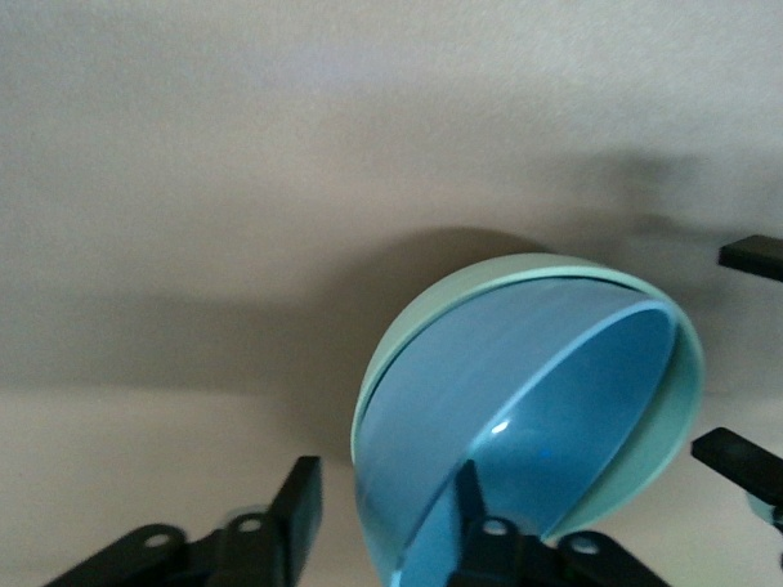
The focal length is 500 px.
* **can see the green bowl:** Yep
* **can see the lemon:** Nope
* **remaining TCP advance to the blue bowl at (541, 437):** 69 mm
